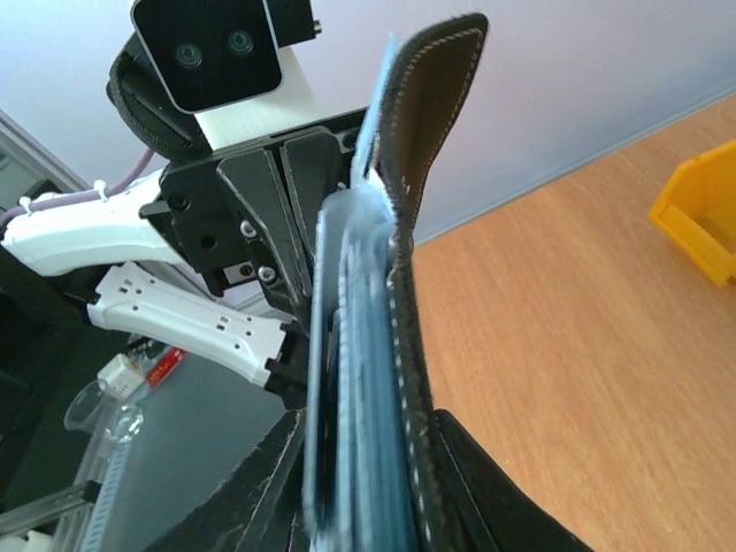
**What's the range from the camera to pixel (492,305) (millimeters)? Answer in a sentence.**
The z-distance from the camera to pixel (492,305) is 581 millimeters.

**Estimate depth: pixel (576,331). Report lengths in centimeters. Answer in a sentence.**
In this image, the depth of pixel (576,331) is roughly 49.9 centimeters.

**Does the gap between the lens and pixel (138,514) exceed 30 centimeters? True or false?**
True.

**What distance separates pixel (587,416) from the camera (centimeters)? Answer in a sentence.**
Pixel (587,416) appears at a camera distance of 43.7 centimeters.

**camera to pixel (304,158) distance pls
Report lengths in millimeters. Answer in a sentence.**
Relative to the camera, pixel (304,158) sits at a depth of 163 millimeters.

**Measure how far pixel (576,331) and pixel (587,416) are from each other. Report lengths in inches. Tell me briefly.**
Straight-line distance, pixel (576,331) to pixel (587,416): 3.9 inches.

